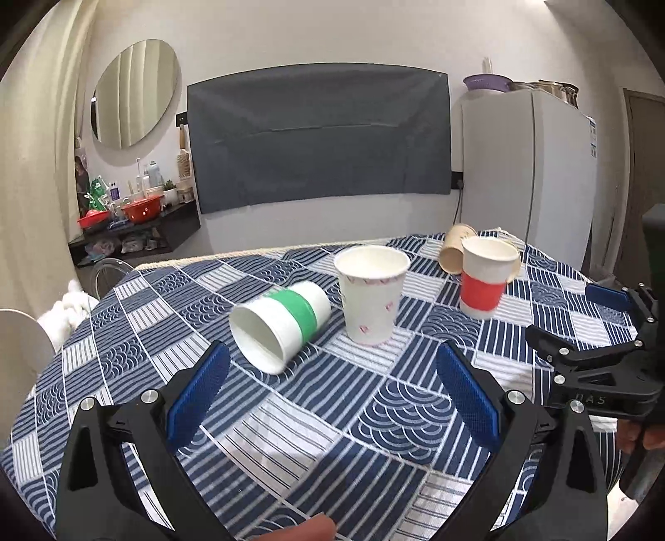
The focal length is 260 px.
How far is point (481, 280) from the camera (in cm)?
26.2
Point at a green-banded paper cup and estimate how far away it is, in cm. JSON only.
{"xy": [279, 322], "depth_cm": 21.2}
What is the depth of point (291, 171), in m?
0.99
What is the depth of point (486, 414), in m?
0.06
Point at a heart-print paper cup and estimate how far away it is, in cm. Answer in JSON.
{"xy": [372, 293], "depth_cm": 22.8}
